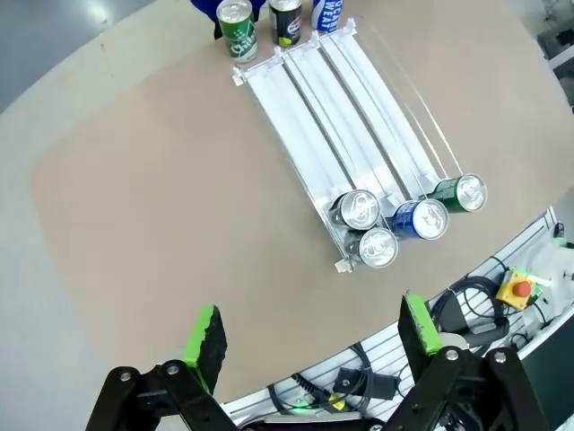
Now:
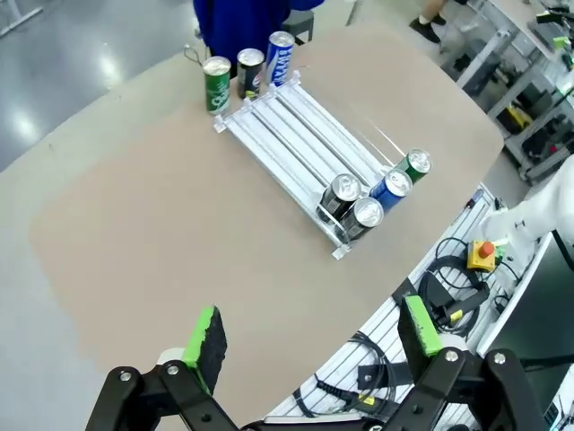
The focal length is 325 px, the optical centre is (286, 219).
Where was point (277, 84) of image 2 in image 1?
[324, 32]
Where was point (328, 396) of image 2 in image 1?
[299, 388]
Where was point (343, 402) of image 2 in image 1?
[311, 398]
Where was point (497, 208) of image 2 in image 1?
[555, 236]
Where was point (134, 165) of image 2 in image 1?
[135, 116]
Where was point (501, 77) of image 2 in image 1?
out of view
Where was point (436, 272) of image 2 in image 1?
[460, 292]
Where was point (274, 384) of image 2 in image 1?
[237, 380]
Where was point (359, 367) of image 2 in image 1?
[340, 369]
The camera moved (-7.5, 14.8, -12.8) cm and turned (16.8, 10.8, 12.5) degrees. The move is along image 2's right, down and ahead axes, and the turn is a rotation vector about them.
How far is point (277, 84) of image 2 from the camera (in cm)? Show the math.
Match in image 1: (324, 32)
Lens distortion: too large to triangulate
Depth by eye ≈ 73.7 cm
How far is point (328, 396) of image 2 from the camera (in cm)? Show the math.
Match in image 1: (299, 388)
Lens distortion: too large to triangulate
Depth by eye ≈ 65.8 cm
